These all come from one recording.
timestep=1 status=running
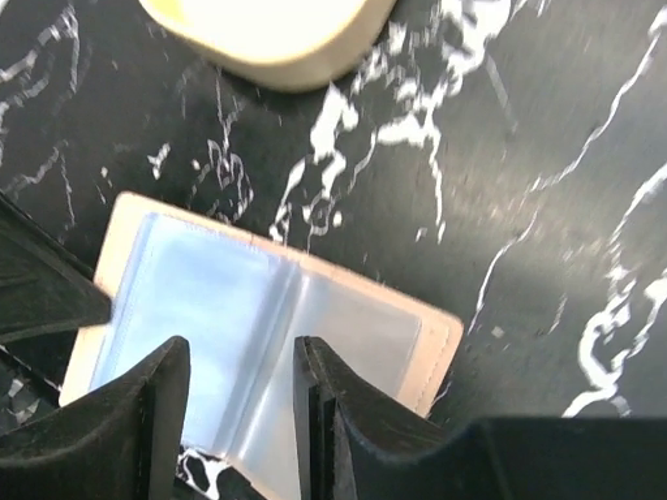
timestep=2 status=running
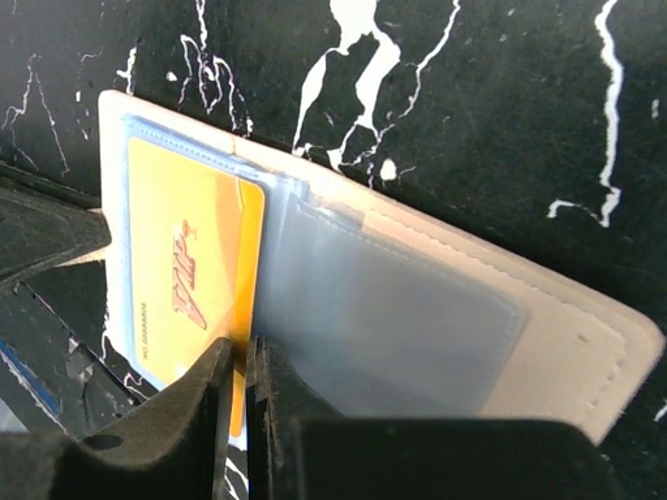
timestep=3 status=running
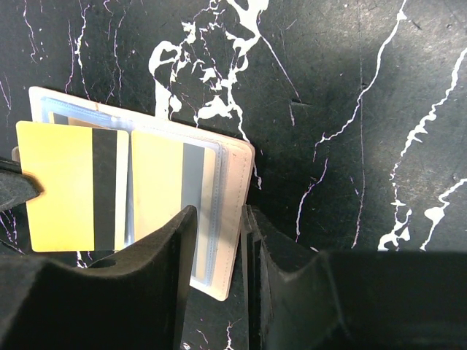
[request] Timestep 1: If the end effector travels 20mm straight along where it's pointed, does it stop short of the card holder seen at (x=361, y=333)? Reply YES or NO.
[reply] YES.
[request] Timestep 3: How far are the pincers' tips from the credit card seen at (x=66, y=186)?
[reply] Approx. 91mm.
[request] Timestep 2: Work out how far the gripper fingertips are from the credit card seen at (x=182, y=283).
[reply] Approx. 28mm.
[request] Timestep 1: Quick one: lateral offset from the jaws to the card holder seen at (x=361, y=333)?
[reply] Right 47mm.
